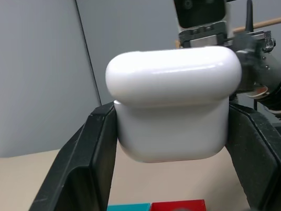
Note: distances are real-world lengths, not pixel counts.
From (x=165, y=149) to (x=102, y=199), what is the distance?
0.032m

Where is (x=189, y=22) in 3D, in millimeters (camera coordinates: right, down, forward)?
(41, -70, 171)

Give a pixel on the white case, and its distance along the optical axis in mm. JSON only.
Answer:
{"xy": [173, 109], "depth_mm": 81}

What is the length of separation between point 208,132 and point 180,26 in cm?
12.2

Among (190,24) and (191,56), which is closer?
(191,56)

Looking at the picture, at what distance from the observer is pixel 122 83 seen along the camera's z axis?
0.072 meters

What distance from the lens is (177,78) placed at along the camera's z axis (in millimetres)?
70

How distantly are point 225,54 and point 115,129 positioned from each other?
0.174 feet

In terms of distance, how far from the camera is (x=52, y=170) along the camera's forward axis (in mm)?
62

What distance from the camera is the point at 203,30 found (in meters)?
0.171

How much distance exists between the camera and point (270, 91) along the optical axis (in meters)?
0.265

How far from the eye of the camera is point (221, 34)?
0.547 ft

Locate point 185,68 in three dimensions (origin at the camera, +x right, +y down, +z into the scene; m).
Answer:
(0.015, -0.012, 0.070)

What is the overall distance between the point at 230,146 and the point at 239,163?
1.2cm

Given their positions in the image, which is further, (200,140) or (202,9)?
(202,9)

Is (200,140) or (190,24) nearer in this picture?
(200,140)

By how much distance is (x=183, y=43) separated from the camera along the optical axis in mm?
179

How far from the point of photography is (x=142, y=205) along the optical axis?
292 mm
